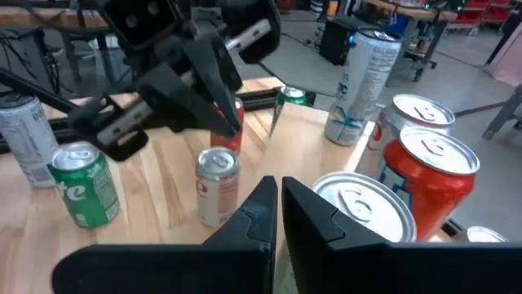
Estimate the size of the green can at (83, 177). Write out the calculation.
Real span ≈ 12.8 cm
Edge pixels: (68, 144), (104, 223)
Span in pixels = √((104 - 68)² + (223 - 144)²) = 87 px
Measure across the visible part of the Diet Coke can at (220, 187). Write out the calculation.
Real span ≈ 5.9 cm
Edge pixels: (196, 187), (237, 187)
Span in pixels = 237 - 196 = 41 px
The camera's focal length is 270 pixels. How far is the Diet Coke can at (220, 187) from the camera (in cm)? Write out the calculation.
Depth = focal length × real span / span in pixels = 270 × 5.9 / 41 = 38.9 cm
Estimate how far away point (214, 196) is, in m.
0.375
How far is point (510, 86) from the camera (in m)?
3.531
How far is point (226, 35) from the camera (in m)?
0.222
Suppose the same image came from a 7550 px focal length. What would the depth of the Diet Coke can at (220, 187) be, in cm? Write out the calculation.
Depth = focal length × real span / span in pixels = 7550 × 5.9 / 41 = 1086.5 cm
